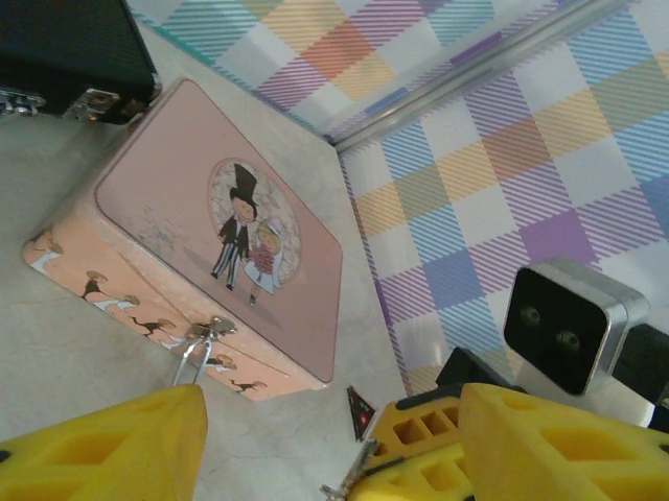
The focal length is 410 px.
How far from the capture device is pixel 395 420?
0.515ft

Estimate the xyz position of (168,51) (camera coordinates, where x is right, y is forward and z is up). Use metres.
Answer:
(-0.188, 0.480, 0.237)

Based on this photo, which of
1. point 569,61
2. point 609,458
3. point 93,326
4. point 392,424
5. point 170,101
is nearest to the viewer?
point 609,458

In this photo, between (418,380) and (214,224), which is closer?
(214,224)

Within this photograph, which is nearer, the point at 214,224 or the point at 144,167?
the point at 144,167

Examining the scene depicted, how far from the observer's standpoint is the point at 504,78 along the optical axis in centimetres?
71.7

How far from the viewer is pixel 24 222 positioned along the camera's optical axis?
10.85 inches

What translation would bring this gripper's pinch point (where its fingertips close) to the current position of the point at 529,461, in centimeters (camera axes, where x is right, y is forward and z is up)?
(3.1, -2.9, 0.2)

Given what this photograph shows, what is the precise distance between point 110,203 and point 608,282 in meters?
0.25

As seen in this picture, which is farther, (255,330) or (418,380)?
(418,380)

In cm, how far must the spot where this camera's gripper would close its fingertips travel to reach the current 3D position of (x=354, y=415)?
46.4

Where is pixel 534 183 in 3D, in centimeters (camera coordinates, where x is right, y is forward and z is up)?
(34.2, 67.6, 11.4)

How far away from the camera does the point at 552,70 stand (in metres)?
0.68

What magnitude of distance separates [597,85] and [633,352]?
665 mm

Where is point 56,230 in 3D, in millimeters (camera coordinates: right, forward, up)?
(-165, 247, 13)

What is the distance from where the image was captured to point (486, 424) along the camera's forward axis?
0.260 feet

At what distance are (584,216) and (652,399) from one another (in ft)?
1.90

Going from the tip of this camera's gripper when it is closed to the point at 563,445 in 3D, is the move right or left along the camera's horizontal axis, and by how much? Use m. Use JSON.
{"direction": "right", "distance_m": 0.041}

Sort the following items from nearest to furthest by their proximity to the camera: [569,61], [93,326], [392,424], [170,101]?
[392,424] → [93,326] → [170,101] → [569,61]

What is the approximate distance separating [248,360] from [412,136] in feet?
1.99

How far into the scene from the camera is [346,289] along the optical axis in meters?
0.64

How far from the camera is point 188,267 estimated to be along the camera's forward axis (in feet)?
0.89

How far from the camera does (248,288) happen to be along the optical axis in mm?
313

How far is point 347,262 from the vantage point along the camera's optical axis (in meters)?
0.68

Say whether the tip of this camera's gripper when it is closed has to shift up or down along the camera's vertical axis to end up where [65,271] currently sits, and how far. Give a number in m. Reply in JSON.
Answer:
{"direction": "up", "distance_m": 0.022}

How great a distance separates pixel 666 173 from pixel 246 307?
63.6 cm

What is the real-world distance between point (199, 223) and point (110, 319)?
0.10 metres
